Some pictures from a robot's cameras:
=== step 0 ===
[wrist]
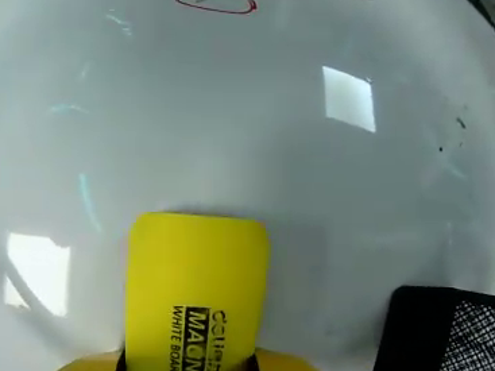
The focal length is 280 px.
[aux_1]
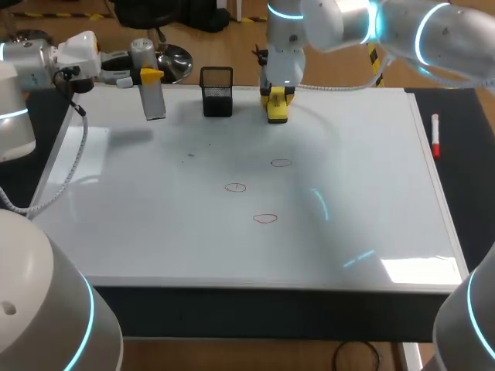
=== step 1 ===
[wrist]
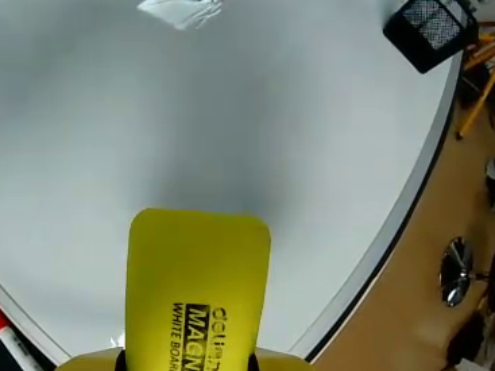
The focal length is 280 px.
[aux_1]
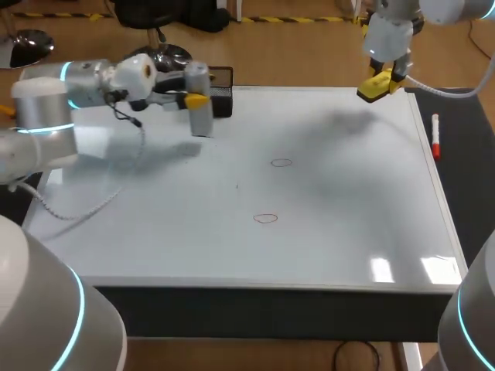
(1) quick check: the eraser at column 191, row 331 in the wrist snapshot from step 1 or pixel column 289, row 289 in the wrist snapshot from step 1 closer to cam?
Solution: eraser at column 191, row 331 in the wrist snapshot from step 1
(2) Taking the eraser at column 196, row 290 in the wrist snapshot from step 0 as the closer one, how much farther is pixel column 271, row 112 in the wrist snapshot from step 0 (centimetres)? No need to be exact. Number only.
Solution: 4
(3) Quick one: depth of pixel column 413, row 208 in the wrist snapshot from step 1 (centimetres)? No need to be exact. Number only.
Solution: 26
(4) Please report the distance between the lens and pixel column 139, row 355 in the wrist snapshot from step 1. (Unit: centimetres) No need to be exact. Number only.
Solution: 8
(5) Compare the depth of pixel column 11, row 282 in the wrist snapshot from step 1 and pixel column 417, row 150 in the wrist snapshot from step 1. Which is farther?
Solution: pixel column 417, row 150 in the wrist snapshot from step 1
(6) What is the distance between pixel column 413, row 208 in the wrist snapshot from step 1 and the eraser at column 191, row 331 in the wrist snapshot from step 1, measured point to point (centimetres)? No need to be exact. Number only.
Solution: 27
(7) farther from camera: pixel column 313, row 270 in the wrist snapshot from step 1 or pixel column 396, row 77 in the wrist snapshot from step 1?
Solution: pixel column 396, row 77 in the wrist snapshot from step 1
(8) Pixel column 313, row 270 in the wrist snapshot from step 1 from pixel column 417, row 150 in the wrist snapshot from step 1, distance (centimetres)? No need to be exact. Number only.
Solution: 17
